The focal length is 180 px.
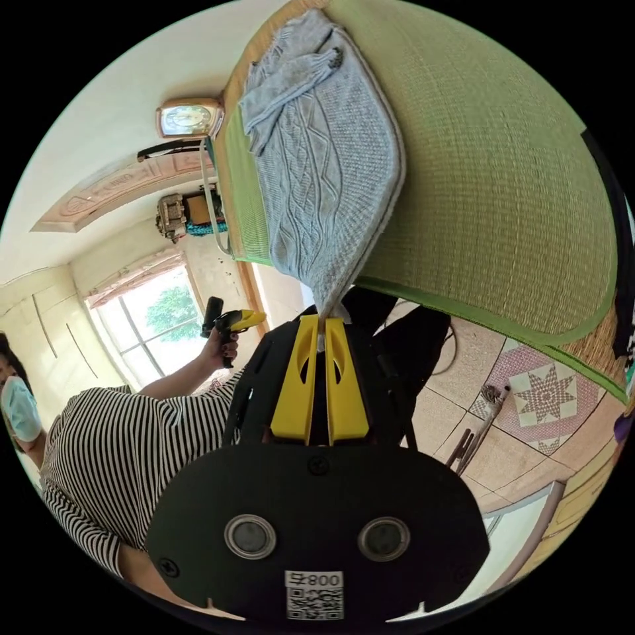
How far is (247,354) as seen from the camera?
3591 mm

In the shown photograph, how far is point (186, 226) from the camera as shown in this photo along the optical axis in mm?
1747

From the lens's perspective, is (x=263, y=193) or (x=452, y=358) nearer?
(x=263, y=193)

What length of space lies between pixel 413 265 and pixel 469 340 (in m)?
0.659

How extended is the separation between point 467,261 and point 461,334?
0.661m

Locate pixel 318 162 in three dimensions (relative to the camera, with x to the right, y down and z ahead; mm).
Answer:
(-2, -277, 249)

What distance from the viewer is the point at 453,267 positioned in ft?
0.553

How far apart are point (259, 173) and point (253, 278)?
282.3 cm

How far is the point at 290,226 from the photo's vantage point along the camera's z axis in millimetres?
392

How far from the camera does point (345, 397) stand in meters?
0.071

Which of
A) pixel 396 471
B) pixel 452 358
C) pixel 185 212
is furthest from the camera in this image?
pixel 185 212

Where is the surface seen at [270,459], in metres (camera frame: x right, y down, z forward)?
(-0.015, 0.041, 0.045)

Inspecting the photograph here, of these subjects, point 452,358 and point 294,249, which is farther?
point 452,358

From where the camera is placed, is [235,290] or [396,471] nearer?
[396,471]

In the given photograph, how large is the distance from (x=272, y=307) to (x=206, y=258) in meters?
1.380

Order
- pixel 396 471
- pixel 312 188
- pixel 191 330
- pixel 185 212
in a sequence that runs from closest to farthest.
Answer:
pixel 396 471
pixel 312 188
pixel 185 212
pixel 191 330

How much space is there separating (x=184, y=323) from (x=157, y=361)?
100.0 cm

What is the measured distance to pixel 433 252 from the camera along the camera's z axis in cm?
18.1

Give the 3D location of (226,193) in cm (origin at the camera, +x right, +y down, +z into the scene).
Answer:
(-50.1, -69.1, 77.5)

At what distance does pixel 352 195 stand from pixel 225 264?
3164mm

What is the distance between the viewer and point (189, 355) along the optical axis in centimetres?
305.4

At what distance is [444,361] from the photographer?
74.5 centimetres

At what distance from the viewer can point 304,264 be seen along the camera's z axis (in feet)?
1.289
